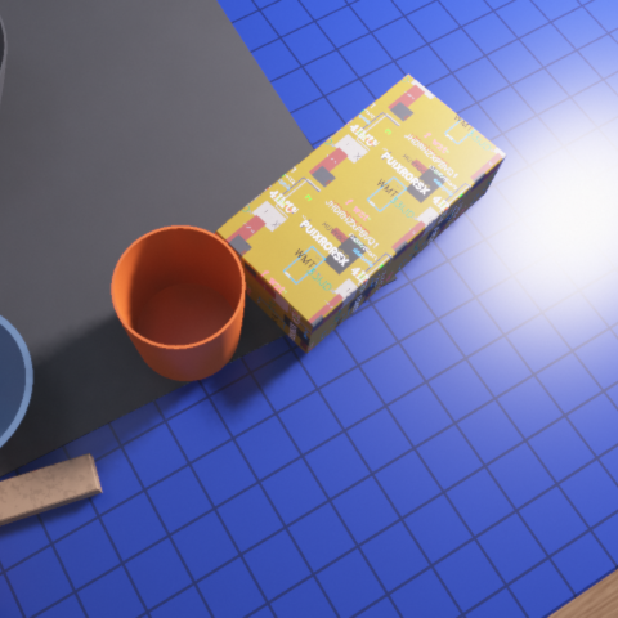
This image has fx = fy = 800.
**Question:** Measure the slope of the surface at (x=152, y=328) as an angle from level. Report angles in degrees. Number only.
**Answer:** 0

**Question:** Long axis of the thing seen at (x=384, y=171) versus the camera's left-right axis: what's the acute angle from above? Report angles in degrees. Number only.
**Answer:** 44

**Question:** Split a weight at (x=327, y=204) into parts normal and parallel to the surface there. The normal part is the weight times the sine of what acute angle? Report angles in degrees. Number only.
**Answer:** 90

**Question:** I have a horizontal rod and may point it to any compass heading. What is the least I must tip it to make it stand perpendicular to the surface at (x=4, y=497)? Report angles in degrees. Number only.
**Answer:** 90

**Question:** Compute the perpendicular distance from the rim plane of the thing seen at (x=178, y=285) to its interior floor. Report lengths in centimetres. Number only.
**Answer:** 6.5

